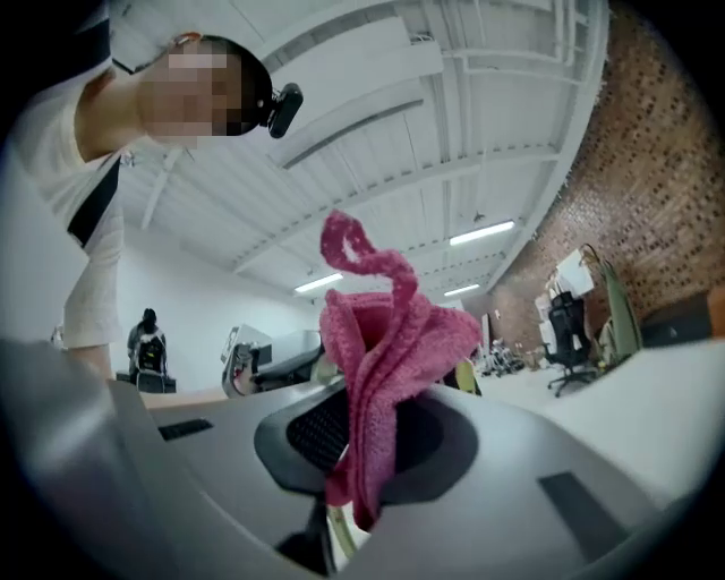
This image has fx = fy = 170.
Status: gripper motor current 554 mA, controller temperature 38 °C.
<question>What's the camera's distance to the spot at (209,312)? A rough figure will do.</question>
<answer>Roughly 2.4m.</answer>
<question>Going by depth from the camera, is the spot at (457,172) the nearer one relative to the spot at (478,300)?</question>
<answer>Yes.</answer>
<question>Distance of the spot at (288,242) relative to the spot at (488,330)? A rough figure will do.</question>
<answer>Roughly 7.2m.</answer>
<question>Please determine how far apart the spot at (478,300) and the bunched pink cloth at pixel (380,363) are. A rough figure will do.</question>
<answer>Roughly 6.9m.</answer>
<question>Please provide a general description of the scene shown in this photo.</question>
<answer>The photo is a wide-angle view of a large indoor workspace, with a crumpled pink cloth at the centre, close to the camera. A person with a blurred face and a device worn on the head leans in from the upper left. Office chairs and assorted equipment are visible in the background beneath a high ceiling with strip lights.</answer>
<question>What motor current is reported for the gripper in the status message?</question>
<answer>The reported gripper motor current is 554 mA.</answer>
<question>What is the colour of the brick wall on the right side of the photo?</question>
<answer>The brick wall is brown.</answer>
